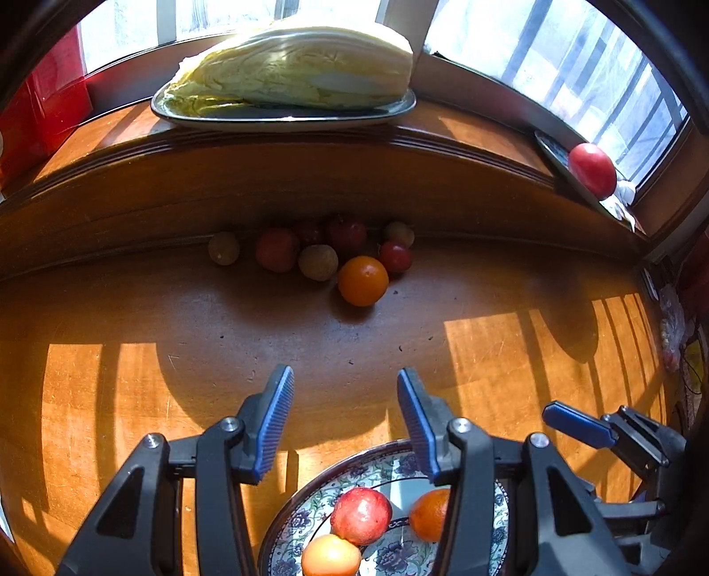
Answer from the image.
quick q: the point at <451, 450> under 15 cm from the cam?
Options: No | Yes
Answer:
Yes
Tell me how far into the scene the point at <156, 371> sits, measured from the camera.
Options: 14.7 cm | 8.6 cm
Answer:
14.7 cm
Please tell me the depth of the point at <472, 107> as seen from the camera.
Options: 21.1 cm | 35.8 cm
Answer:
21.1 cm
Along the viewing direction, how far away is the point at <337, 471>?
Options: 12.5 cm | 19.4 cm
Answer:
12.5 cm
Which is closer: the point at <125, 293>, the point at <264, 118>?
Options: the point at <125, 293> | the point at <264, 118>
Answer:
the point at <264, 118>
